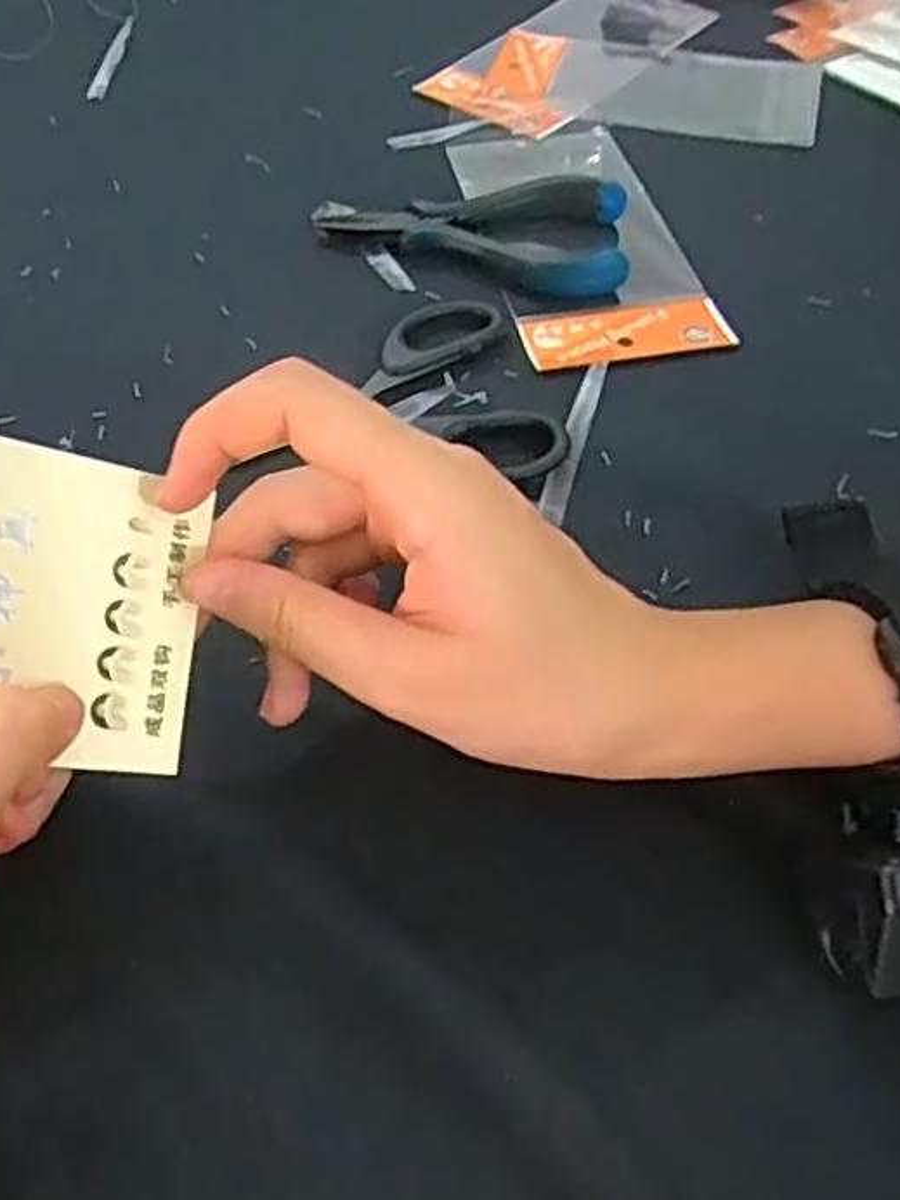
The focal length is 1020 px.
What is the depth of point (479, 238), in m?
0.395
